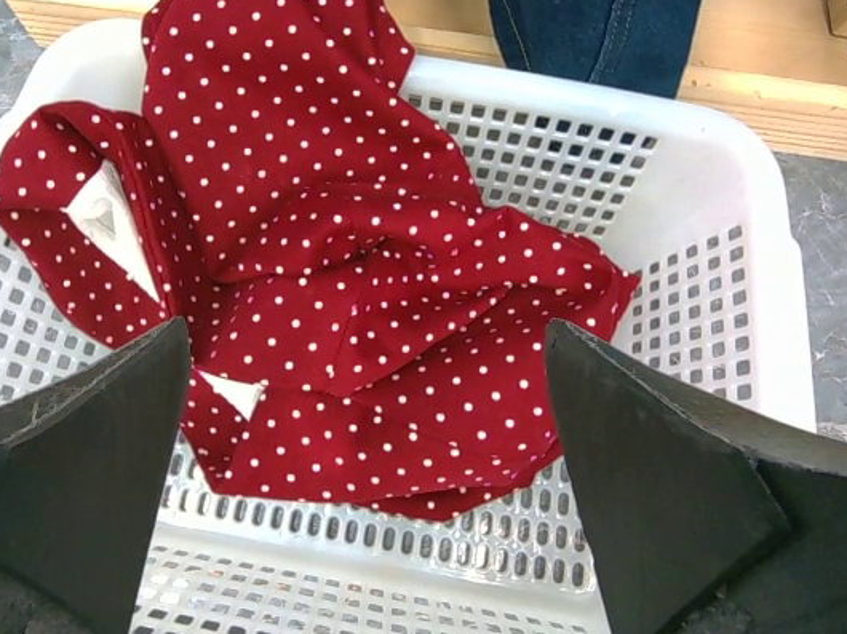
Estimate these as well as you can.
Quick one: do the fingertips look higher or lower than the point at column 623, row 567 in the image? higher
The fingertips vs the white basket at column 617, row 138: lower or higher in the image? lower
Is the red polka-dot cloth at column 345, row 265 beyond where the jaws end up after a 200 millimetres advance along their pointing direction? no
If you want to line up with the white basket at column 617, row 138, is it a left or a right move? right
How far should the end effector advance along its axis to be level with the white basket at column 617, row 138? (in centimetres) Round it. 15 centimetres
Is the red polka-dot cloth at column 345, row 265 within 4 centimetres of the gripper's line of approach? no
